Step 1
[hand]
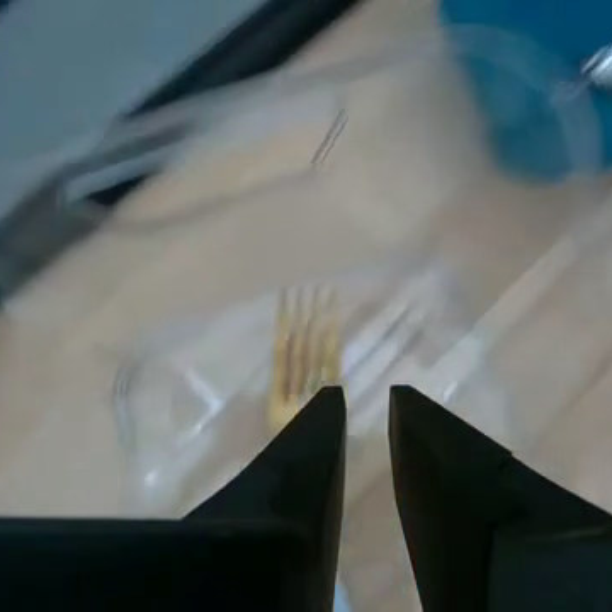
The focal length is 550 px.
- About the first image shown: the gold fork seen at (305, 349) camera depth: 21.8 centimetres
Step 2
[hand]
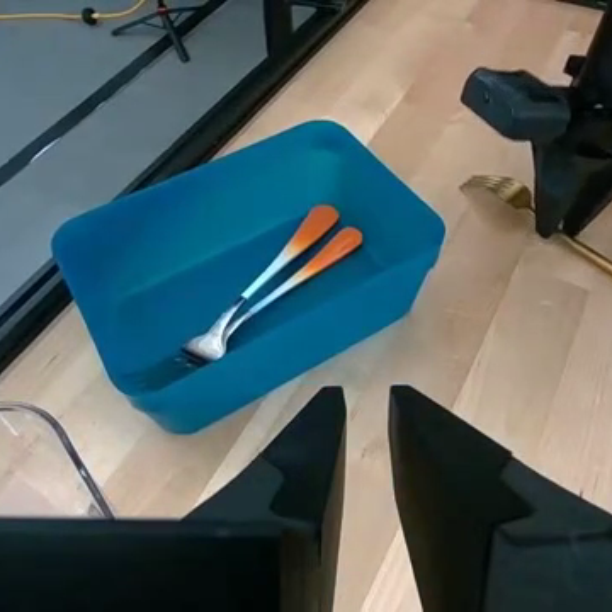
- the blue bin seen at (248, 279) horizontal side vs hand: left
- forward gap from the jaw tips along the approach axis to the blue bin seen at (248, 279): 24.7 centimetres
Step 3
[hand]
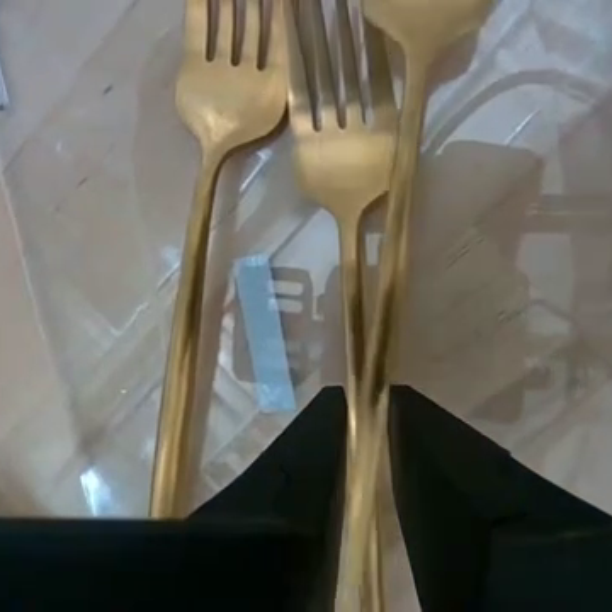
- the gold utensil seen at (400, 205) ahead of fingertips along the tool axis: 1.5 centimetres
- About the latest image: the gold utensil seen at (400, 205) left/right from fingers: right: 0.7 centimetres
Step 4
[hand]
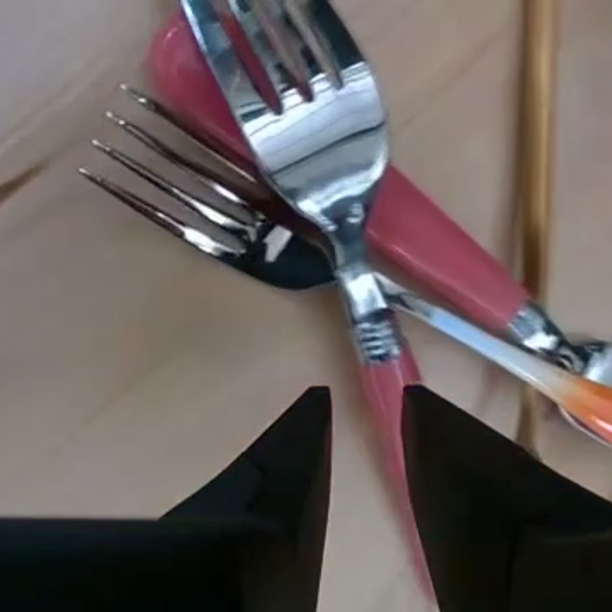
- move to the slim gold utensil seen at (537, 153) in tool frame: right: 4.7 centimetres / up: 4.5 centimetres / forward: 5.0 centimetres
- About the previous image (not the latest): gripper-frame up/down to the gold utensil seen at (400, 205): up: 3.8 centimetres
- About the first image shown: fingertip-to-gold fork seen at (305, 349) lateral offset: left: 1.4 centimetres
